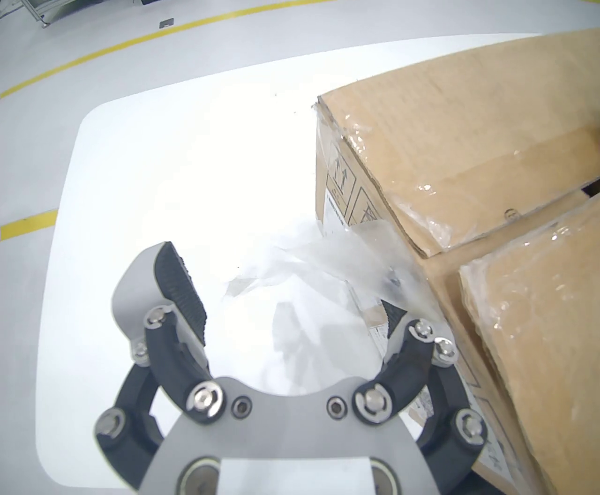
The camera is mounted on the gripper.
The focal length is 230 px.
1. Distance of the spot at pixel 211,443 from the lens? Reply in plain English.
In camera coordinates, the spot at pixel 211,443 has a depth of 5.5 cm.
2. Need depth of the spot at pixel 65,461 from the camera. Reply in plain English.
The depth of the spot at pixel 65,461 is 21.8 cm.
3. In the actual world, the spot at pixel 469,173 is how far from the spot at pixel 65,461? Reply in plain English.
Straight-line distance, the spot at pixel 469,173 to the spot at pixel 65,461: 46.4 cm.
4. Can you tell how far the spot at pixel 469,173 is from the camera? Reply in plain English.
Seen from the camera, the spot at pixel 469,173 lies at a depth of 11.1 cm.
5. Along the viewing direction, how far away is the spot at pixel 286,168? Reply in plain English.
The scene depth at the spot at pixel 286,168 is 31.7 cm.
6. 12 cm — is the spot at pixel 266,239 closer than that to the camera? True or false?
false
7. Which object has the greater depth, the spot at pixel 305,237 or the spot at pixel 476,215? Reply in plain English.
For the spot at pixel 305,237 versus the spot at pixel 476,215, the deeper object is the spot at pixel 305,237.
